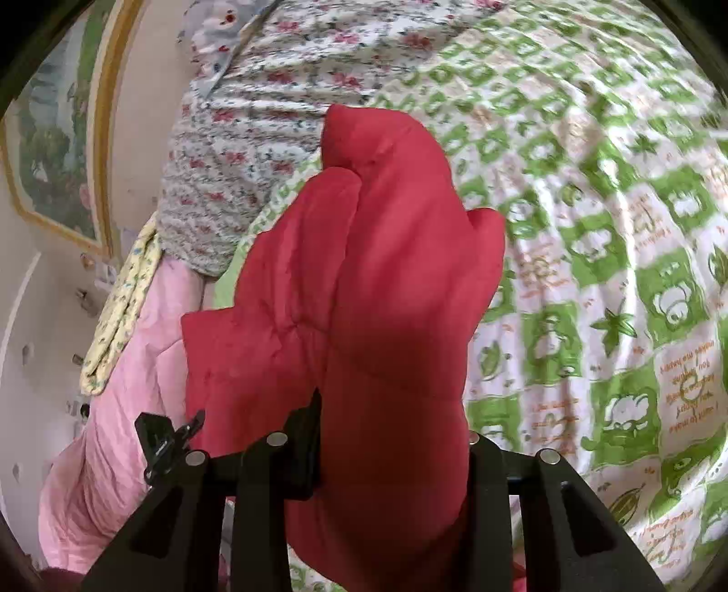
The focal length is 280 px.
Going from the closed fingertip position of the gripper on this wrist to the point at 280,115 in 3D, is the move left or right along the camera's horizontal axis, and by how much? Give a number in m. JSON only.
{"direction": "left", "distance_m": 0.170}

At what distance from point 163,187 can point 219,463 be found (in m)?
0.848

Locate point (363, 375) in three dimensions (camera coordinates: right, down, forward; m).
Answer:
(-0.002, 0.020, 0.088)

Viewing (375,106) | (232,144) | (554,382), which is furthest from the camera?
(232,144)

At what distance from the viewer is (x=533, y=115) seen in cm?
17.5

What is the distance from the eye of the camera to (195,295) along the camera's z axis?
2.848ft

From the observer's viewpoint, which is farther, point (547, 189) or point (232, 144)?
point (232, 144)

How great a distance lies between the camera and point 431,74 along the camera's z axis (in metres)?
0.295

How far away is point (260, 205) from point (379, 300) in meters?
0.662

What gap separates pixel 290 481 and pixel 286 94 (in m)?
0.562

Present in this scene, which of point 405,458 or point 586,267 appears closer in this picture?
point 405,458

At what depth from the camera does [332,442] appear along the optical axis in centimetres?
8.2

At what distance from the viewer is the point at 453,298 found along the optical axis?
0.085 meters

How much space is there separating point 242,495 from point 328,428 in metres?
0.038

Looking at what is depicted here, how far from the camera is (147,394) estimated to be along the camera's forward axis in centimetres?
59.7

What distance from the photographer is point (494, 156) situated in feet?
0.693

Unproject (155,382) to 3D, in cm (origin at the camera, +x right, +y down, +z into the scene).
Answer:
(-63.3, 20.9, 63.3)

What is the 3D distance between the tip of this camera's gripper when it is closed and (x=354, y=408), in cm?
4.6

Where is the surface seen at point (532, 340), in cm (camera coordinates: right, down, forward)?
(9.4, 1.7, 14.2)

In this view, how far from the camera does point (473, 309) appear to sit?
0.086 m

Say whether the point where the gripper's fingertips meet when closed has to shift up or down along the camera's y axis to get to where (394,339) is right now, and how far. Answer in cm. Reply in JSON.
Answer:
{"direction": "up", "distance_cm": 2.8}

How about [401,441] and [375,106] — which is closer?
[401,441]

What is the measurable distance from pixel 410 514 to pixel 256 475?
0.043m

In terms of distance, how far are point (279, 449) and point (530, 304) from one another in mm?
154

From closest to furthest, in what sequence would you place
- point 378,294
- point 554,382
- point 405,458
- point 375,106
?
point 405,458, point 378,294, point 554,382, point 375,106

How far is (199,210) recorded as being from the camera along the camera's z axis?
625 millimetres

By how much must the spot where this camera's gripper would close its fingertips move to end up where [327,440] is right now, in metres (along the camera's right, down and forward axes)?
(-0.014, 0.005, -0.046)
